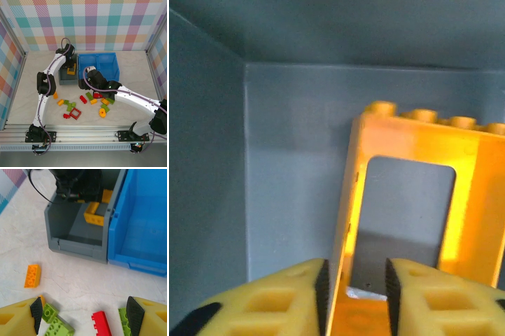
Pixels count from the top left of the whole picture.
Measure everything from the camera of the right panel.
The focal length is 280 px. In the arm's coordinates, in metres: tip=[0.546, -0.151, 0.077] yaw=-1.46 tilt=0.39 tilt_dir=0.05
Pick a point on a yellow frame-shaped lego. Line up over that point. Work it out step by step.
Yellow frame-shaped lego: pixel (485, 197)
Going straight down, the gripper lands at: (355, 233)
Offset right in the image ≈ 0.059 m
Offset up in the image ≈ 0.020 m
Image right, in the arm's axes = (cos(yaw), sin(yaw)) = (cos(-1.46), sin(-1.46)) = (0.111, -0.994)
Image up, in the arm's axes = (-sin(yaw), cos(yaw)) = (0.994, 0.111)
Move = offset right × image right + offset up × image up = 0.059 × (0.111, -0.994) + 0.020 × (0.994, 0.111) = (0.026, -0.056) m
Target = tip + move = (0.546, -0.151) + (0.026, -0.056) = (0.572, -0.207) m
Length of the move = √(0.026² + (-0.056)²) = 0.062 m
Lined up before the move (within 0.02 m)? 0.062 ≥ 0.02, so no
